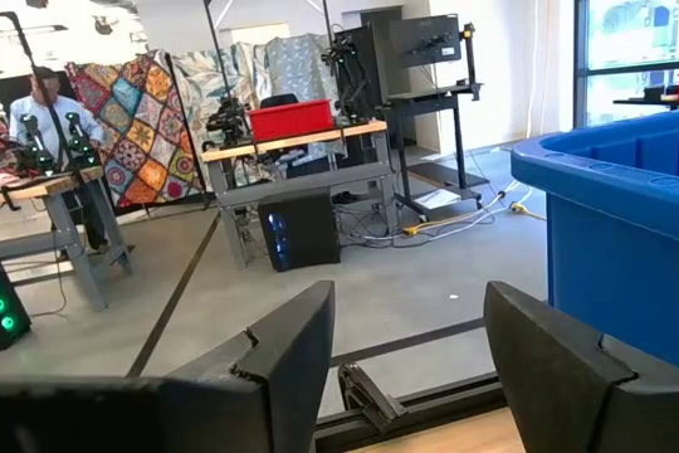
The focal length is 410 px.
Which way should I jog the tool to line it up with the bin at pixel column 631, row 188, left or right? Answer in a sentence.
For alignment with the bin at pixel column 631, row 188, the direction of travel is right.
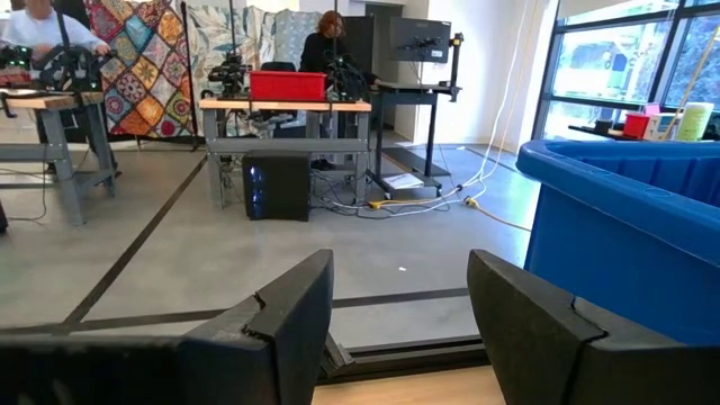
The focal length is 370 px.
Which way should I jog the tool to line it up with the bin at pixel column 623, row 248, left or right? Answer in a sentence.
For alignment with the bin at pixel column 623, row 248, the direction of travel is right.
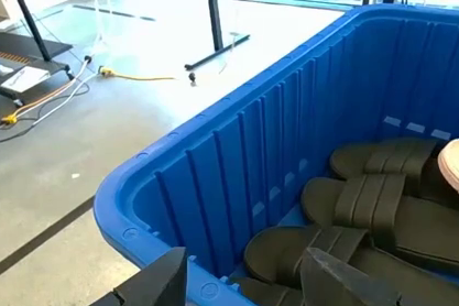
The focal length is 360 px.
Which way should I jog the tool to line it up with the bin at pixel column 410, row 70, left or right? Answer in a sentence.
For alignment with the bin at pixel column 410, row 70, the direction of travel is right.
